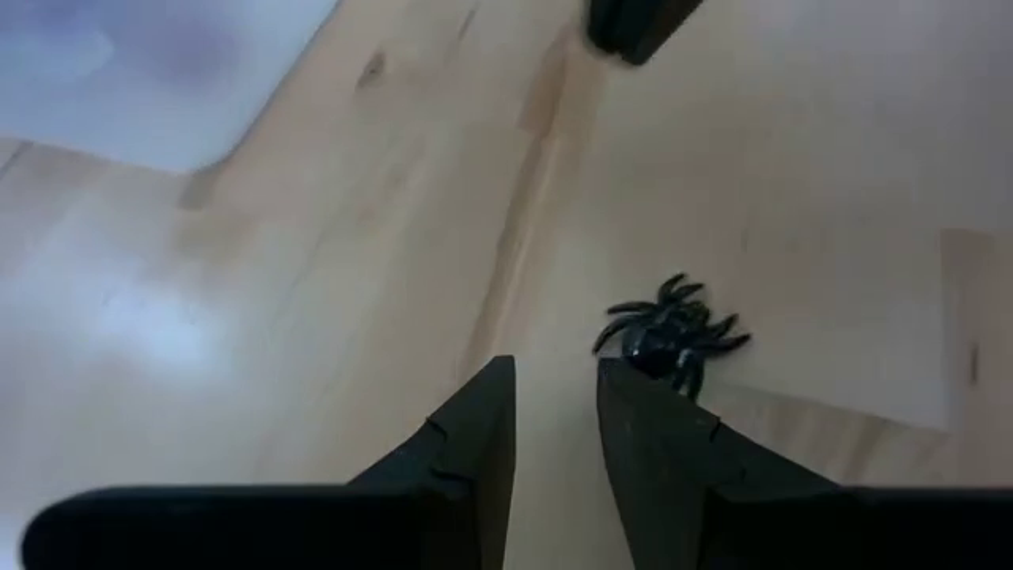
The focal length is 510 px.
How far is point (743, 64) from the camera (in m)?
0.15
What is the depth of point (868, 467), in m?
0.10
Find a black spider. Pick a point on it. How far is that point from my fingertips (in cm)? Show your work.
Where the fingertips would meet: at (558, 379), depth ~ 11.0 cm
Black spider: at (673, 334), depth ~ 11.8 cm
Forward = object depth - fingertip depth = 11.8 - 11.0 = 0.8 cm
Right of the fingertips ~ 2.7 cm
Down from the fingertips ~ -0.9 cm
Distance = sqrt(forward**2 + right**2 + down**2) = sqrt(0.8**2 + 2.7**2 + (-0.9)**2) = 3.0 cm
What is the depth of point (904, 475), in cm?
9.7
